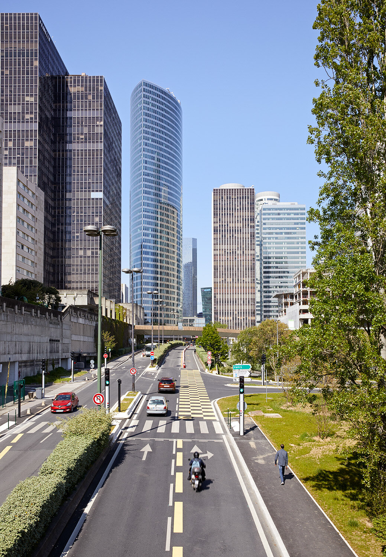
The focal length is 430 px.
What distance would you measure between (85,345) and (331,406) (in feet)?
219

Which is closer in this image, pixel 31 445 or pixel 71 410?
pixel 31 445

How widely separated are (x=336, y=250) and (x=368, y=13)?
31.7 ft

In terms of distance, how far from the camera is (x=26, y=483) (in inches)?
479

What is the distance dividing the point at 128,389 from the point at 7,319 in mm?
14463

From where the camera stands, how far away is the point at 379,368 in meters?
13.4

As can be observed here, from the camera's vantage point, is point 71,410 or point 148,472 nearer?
point 148,472

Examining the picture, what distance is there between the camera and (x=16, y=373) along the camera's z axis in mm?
46156

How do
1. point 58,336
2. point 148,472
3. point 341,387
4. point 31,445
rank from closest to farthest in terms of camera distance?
point 341,387, point 148,472, point 31,445, point 58,336

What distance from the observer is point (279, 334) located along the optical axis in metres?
68.0

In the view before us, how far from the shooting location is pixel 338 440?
23922 mm

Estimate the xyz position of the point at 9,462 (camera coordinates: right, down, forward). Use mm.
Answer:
(-8591, 8617, 19922)

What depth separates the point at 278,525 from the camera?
44.8 ft

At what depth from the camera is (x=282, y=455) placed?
57.7 feet

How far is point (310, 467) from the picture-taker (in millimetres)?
19703

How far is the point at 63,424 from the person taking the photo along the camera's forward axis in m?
20.3

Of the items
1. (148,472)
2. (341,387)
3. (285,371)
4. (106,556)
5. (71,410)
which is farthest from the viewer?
(285,371)

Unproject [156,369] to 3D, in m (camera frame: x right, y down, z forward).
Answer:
(-5.58, 14.07, 66.06)

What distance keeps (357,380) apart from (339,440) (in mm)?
10054

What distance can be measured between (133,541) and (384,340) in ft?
33.6

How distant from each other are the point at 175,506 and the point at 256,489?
11.9 feet

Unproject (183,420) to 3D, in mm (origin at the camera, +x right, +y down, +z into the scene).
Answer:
(-678, 9976, 29938)

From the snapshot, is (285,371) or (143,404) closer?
(143,404)
